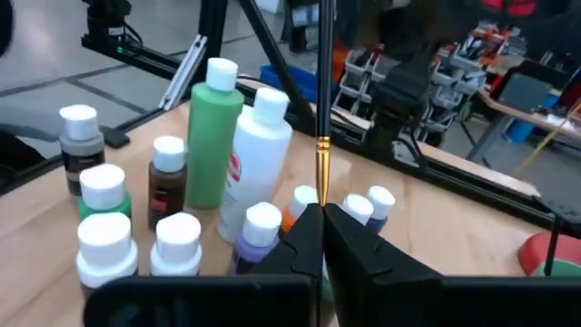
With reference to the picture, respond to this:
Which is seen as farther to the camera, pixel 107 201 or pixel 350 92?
pixel 350 92

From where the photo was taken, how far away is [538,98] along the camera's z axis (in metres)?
1.720

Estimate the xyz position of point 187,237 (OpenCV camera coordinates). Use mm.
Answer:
(-67, 45, 186)

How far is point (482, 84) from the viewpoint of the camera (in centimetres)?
179.0

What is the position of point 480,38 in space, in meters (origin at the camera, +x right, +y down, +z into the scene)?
(1.106, -0.747, 1.724)

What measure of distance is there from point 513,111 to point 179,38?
9.877 feet

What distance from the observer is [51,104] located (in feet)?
6.019

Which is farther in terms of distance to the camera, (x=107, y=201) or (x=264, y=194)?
(x=264, y=194)

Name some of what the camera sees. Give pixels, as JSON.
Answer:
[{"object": "bottles", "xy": [222, 163]}]

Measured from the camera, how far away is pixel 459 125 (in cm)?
357.3

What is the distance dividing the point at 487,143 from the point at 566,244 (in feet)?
7.019

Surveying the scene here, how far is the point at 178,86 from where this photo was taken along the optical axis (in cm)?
51.5

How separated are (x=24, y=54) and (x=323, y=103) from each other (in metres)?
3.097

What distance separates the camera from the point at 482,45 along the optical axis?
1.742 m

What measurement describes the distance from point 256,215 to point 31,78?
2.597 metres

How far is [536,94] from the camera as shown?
1.717m

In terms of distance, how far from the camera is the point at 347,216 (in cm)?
9.3

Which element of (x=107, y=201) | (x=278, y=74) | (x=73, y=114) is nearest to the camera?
(x=107, y=201)
